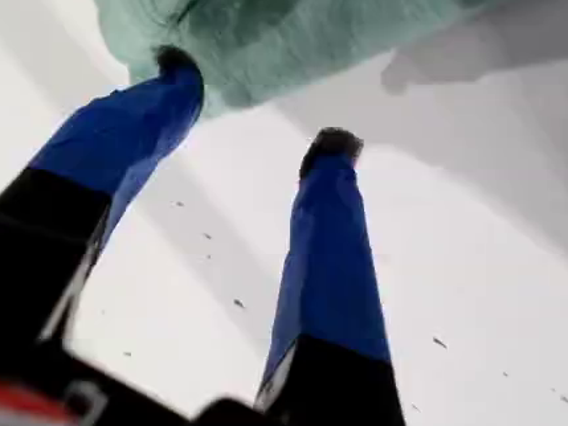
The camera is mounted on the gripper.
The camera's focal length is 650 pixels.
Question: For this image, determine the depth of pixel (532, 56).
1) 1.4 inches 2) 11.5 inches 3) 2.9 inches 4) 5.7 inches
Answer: 4

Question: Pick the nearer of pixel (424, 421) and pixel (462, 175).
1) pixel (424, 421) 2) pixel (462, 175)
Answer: 2

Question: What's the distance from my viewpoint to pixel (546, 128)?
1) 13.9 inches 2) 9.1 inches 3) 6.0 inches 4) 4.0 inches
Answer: 3

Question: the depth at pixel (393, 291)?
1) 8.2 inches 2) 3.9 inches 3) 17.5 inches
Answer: 1

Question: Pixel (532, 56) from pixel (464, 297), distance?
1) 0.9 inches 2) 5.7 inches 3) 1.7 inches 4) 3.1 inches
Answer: 4

